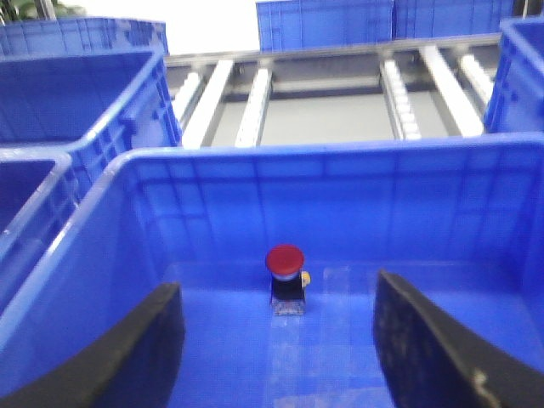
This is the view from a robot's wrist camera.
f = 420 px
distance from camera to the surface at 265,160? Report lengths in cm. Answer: around 41.8 cm
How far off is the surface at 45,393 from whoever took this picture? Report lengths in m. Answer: around 0.066 m
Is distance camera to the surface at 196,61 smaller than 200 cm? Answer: yes
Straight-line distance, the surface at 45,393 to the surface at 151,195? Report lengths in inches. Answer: around 16.0 in
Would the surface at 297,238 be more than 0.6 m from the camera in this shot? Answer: no
